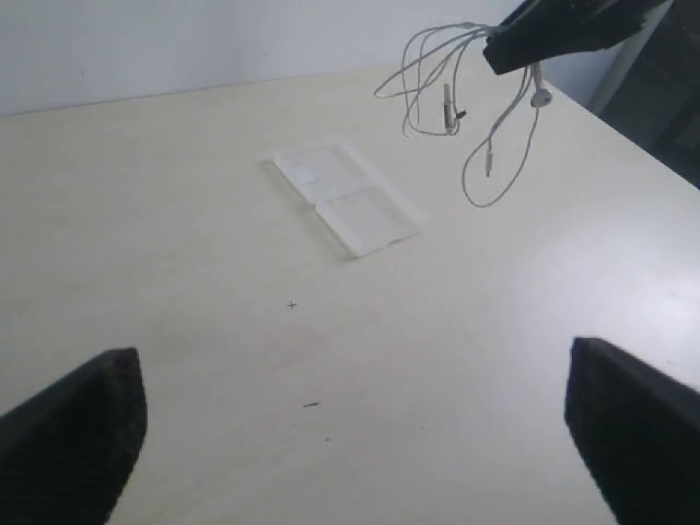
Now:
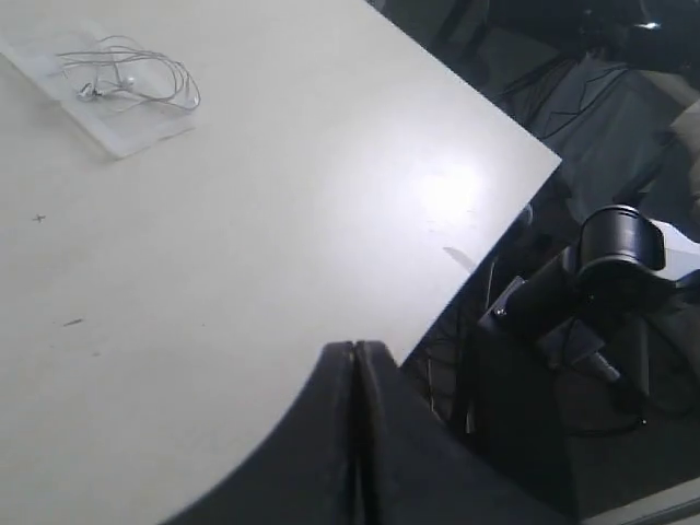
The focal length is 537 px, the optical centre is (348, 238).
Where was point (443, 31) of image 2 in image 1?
[668, 133]
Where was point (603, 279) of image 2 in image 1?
out of view
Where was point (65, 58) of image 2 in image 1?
[320, 169]
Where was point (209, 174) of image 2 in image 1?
[431, 277]
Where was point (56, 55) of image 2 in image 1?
[314, 166]
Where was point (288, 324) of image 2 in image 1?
[504, 444]
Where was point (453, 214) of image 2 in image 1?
[696, 346]
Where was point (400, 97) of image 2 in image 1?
[630, 210]
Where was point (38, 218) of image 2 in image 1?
[291, 305]
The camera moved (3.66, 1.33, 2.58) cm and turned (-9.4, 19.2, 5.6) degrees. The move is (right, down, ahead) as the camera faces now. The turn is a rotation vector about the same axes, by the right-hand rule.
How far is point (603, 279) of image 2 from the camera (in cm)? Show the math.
Match in image 1: out of view, so can't triangulate
Estimated depth ~ 48.3 cm
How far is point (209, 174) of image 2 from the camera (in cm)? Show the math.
Match in image 1: (431, 277)
Lens distortion: small
Without the rotation = (431, 277) rotated by (9.4, -19.2, -5.6) degrees = (248, 189)
Disparity in x = 248 - 209 = 39 px
Pixels from centre = 248 - 348 = -100 px
Depth = (focal length * move right - pixels from centre * move ahead) / disparity = (537 * 3.66 - (-100) * 2.58) / 39 = (1965.42 - (-258)) / 39 = 2223.42 / 39 = 57.0 cm
